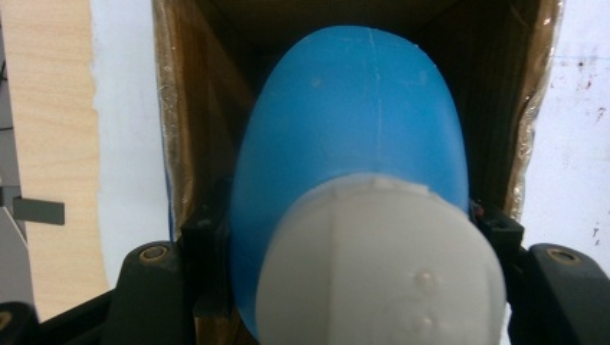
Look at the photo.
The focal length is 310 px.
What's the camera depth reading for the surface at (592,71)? Roughly 9.3 in.
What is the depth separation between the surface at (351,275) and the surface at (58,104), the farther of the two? It's 8.4 in deeper.
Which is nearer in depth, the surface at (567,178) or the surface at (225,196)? the surface at (225,196)
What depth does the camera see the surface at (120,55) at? Around 9.5 in.
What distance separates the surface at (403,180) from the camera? The depth is 2.5 in.
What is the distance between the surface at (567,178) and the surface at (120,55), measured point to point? roughly 14.5 in
